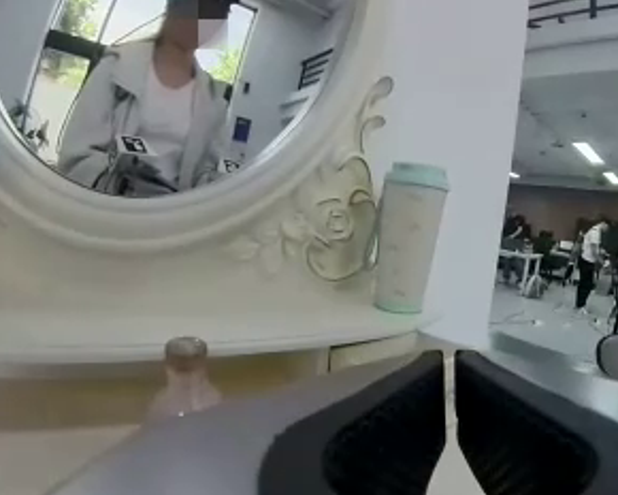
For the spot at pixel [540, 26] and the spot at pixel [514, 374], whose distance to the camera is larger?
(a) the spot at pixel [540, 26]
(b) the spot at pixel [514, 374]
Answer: (a)
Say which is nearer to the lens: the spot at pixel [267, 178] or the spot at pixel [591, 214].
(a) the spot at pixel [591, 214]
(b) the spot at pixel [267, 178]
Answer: (b)
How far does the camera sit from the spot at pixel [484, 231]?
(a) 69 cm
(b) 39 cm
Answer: (a)
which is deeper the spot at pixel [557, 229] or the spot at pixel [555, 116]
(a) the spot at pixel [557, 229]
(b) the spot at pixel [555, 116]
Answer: (a)
